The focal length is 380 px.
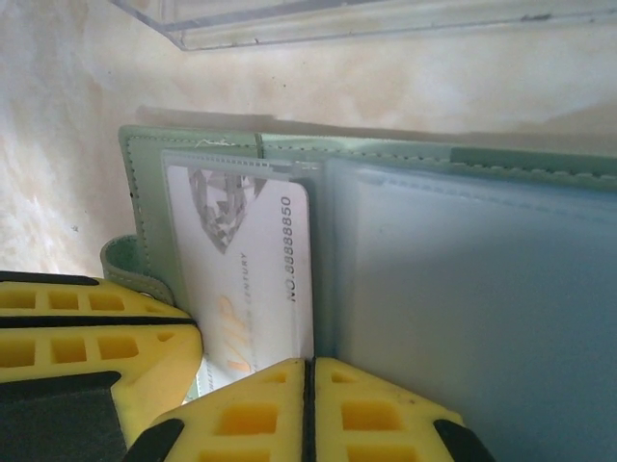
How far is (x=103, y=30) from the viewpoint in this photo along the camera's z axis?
0.124 meters

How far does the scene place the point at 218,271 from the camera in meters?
0.109

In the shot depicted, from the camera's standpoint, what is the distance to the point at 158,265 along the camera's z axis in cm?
13.1

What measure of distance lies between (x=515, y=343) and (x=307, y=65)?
0.223ft

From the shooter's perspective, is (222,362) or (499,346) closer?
(499,346)

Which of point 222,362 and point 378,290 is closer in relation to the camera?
point 378,290

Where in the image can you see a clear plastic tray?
(366, 21)

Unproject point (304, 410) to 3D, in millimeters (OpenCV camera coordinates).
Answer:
(-1, 31, 67)

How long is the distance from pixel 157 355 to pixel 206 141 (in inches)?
2.36

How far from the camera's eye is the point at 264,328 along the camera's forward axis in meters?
0.102

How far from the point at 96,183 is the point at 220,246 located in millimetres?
84

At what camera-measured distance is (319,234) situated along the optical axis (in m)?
0.085

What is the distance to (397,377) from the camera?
0.081 meters

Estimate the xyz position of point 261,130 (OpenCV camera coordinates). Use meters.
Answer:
(-0.012, -0.026, 0.094)

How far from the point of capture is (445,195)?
6.4 centimetres

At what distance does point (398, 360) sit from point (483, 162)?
0.043 meters

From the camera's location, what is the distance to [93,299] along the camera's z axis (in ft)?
0.395
